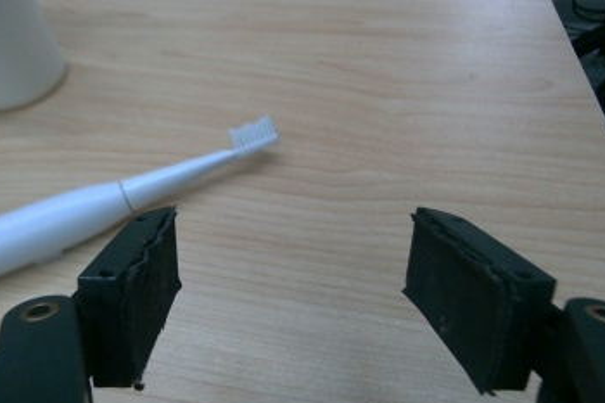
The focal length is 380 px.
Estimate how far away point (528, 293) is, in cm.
6.4
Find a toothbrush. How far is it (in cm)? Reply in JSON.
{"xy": [23, 237], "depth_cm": 16.2}
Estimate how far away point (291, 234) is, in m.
0.172
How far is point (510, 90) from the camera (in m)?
0.222
